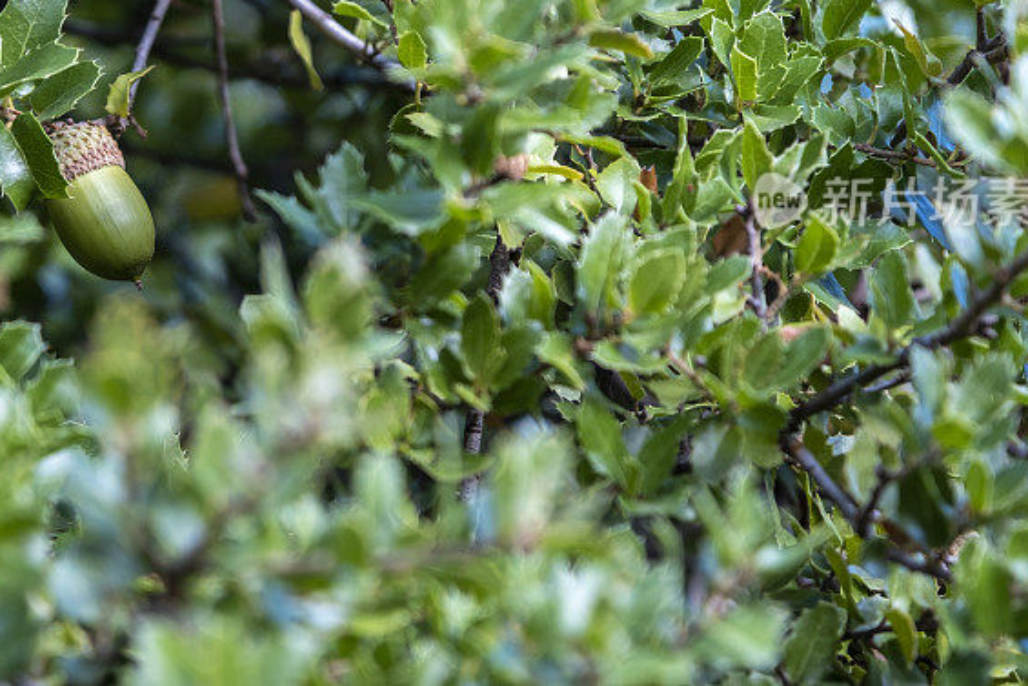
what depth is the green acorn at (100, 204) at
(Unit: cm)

The green acorn at (100, 204) sits about 38.7 cm away.

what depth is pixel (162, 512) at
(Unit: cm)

Pixel (162, 512) sits about 22.7 cm away.

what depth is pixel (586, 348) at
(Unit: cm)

Pixel (586, 348) sits about 28.9 cm away.

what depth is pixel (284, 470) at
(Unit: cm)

Pixel (284, 470) sits about 22.5 cm away.

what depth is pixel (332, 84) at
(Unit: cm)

Pixel (332, 84) sits about 51.7 cm away.

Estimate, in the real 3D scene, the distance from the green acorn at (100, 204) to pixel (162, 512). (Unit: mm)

Roughly 167 mm in a straight line.

